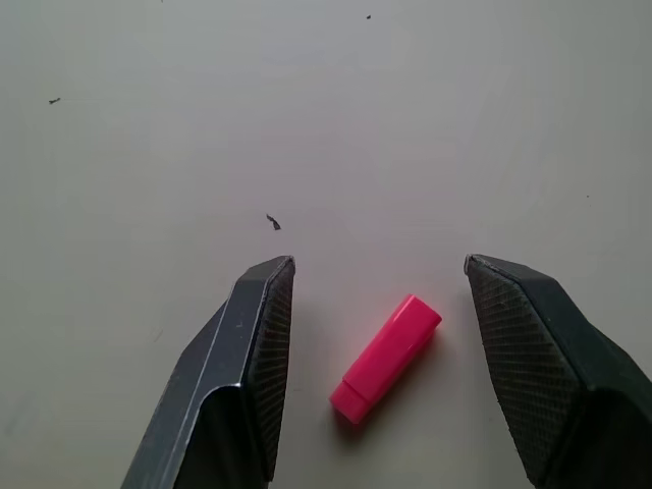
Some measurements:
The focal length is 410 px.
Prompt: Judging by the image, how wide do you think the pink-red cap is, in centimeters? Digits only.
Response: 1.1

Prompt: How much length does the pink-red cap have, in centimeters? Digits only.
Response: 3.5

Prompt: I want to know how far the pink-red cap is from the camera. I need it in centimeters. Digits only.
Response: 10.2

